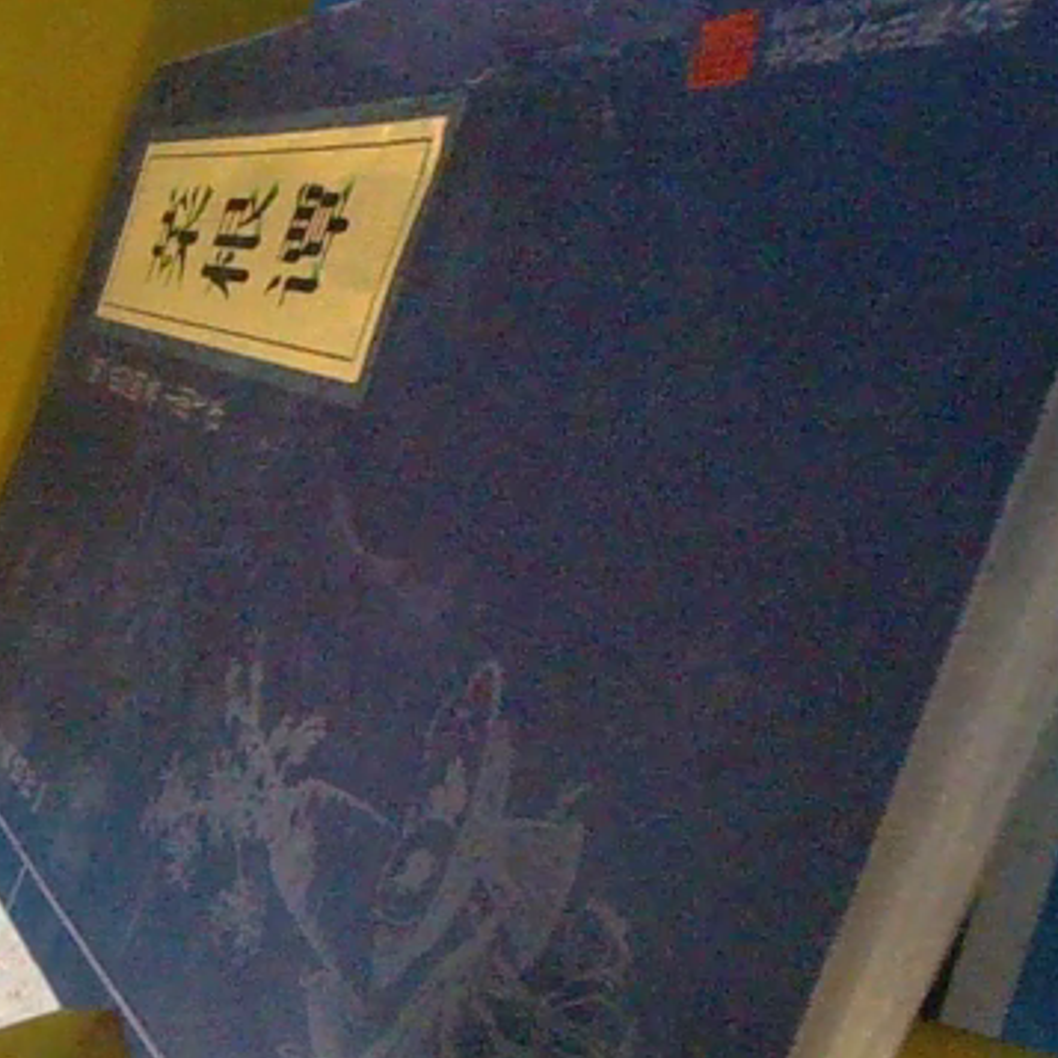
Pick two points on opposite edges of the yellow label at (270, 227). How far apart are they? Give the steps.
Real size ≈ 3.4 cm
Opposite edges: (236, 355), (296, 131)
Size in pixels = √((296 − 236)² + (355 − 131)²) = 232 px
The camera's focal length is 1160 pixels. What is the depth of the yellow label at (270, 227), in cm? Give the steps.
Distance = focal length × real size / size in pixels = 1160 × 3.4 / 232 = 17.0 cm
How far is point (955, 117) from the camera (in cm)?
8.2
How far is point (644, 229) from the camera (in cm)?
10.5
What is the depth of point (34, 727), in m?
0.176
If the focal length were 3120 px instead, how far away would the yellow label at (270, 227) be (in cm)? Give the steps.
Distance = focal length × real size / size in pixels = 3120 × 3.4 / 232 = 45.7 cm
